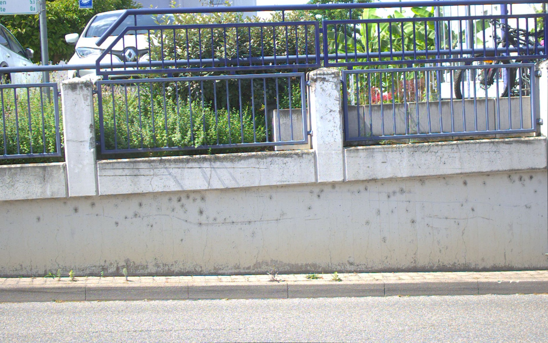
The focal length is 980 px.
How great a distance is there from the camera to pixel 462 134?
10679mm

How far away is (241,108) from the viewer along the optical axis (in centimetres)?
1116

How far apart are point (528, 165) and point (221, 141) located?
329 cm

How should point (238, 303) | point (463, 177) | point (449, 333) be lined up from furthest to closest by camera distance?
point (463, 177) > point (238, 303) > point (449, 333)

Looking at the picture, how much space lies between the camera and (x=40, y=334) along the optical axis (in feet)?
26.1

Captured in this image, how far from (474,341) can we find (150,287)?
11.1 feet

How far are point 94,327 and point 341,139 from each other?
3.33 meters

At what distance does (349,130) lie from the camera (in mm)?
10278

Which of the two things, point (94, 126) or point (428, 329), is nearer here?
point (428, 329)

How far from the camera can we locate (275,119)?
1055cm

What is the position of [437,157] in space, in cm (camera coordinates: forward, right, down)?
(1035, 175, -11)

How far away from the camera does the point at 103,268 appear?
33.0 feet

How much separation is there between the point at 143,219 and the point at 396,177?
2.68m

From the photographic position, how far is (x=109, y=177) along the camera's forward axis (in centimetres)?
992

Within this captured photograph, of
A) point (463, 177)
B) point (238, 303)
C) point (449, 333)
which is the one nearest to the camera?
point (449, 333)

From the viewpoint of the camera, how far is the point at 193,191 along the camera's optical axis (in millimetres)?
10020

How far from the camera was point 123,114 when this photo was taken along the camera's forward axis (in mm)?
10289

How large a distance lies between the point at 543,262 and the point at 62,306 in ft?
17.0

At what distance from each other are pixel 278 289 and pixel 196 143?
1.71 metres

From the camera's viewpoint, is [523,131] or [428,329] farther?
[523,131]

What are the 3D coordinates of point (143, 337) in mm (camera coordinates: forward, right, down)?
(7833, -1034, 1348)

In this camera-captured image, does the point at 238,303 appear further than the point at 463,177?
No

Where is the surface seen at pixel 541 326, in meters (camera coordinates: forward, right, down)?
(8.56, 2.36, 1.38)
